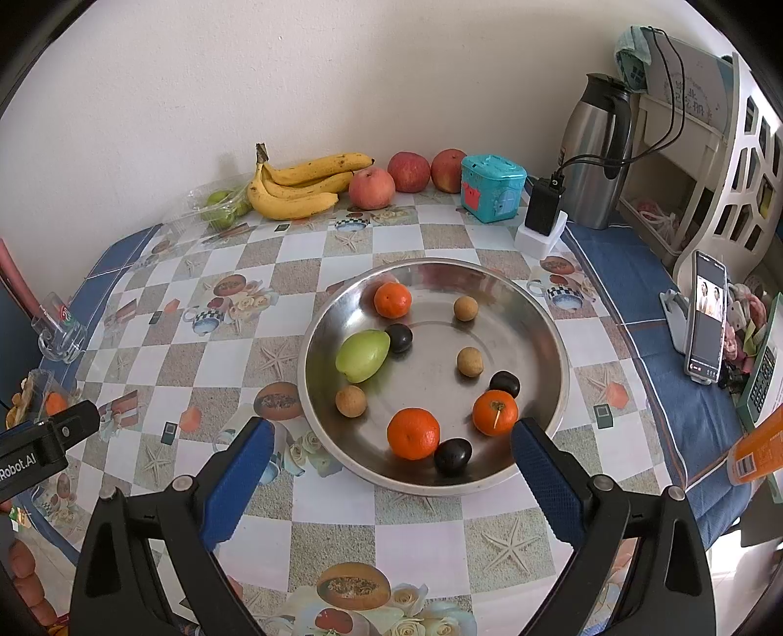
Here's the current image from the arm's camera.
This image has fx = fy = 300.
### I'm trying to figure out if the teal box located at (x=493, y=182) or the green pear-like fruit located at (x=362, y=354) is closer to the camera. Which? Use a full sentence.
Of the teal box located at (x=493, y=182) and the green pear-like fruit located at (x=362, y=354), the shallower in depth is the green pear-like fruit.

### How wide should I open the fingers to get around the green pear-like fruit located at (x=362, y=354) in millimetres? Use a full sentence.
The breadth of the green pear-like fruit located at (x=362, y=354) is about 51 mm.

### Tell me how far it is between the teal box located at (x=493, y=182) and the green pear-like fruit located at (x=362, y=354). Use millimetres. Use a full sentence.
The Euclidean distance from the teal box located at (x=493, y=182) to the green pear-like fruit located at (x=362, y=354) measures 294 mm.

